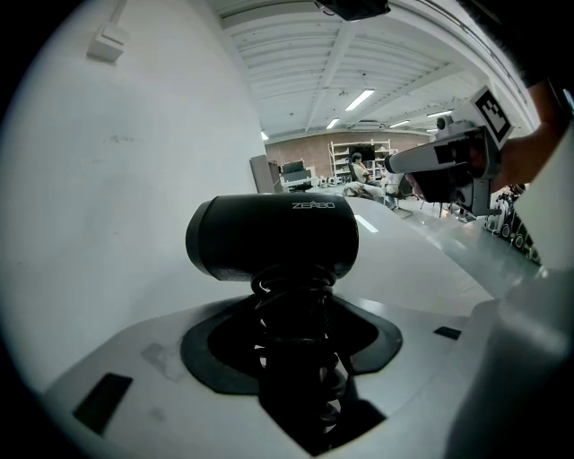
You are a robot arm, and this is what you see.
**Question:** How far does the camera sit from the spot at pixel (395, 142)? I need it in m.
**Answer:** It's roughly 3.93m from the lens.

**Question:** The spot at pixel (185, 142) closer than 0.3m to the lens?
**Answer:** no

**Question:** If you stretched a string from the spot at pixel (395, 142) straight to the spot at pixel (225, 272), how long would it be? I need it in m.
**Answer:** Roughly 6.68m in a straight line.

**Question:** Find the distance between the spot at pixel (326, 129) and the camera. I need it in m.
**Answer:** Somewhere near 4.16m.

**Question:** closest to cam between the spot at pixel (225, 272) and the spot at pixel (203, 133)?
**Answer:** I'd say the spot at pixel (225, 272).

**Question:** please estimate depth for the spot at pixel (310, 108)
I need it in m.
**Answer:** 2.79m.

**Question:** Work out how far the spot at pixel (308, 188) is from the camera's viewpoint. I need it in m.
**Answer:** Around 3.75m.

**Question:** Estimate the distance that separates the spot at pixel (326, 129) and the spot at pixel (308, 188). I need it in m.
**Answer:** Just about 2.61m.

